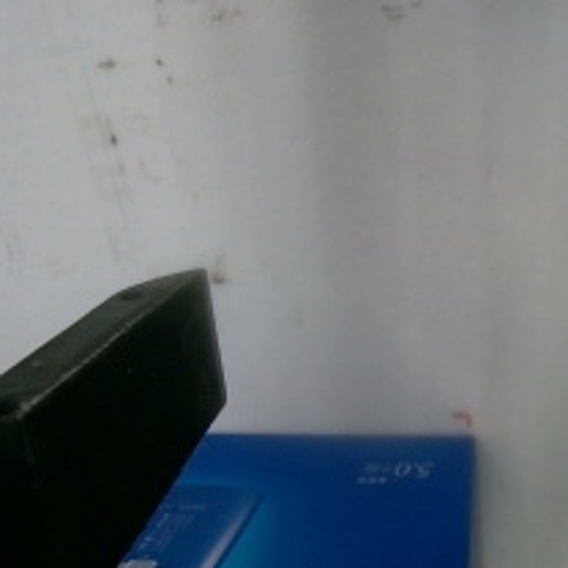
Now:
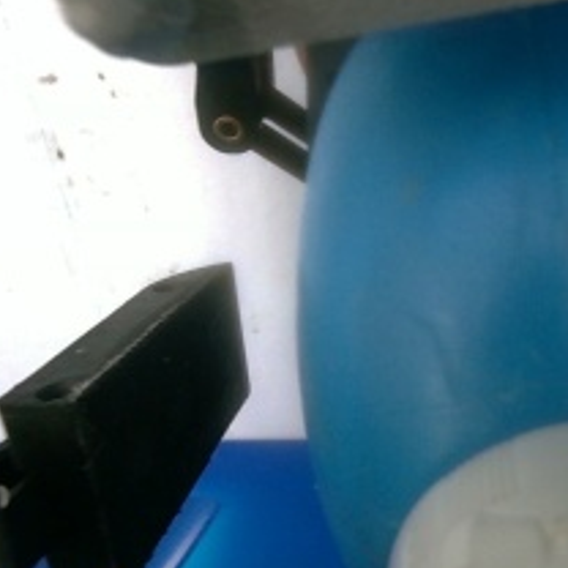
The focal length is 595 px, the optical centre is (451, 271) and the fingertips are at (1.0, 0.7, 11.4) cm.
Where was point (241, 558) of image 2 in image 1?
[285, 551]
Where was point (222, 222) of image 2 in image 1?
[273, 211]
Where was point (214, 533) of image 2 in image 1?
[256, 525]
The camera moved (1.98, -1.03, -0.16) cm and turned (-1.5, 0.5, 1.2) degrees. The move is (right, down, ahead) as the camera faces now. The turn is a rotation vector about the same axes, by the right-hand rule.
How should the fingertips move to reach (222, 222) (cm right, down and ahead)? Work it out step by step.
In image 1: (273, 211)
Lens distortion: small
Corrected for the turn = (273, 211) rotated by (1.5, -0.5, -1.2) degrees = (265, 199)
Disparity in x = 265 − 222 = 43 px
Pixels from centre = 265 − 451 = -186 px
Depth = (focal length × move right − pixels from centre × move ahead) ÷ disparity = (595 × 1.98 − (-186) × (-0.16)) ÷ 43 = (1178.1 − 29.76) ÷ 43 = 1148.34 ÷ 43 = 26.7 cm
Right of the camera = (x − centre x) × depth ÷ focal length = (222 − 451) × 26.7 ÷ 595 = -10.3 cm
Down from the camera = (y − centre y) × depth ÷ focal length = (222 − 271) × 26.7 ÷ 595 = -2.2 cm
Offset = (right, down, depth) − fingertips = (-10.3, -2.2, 26.7) − (1.0, 0.7, 11.4) = (-11.3, -2.9, 15.3) cm
Between the fingers? no
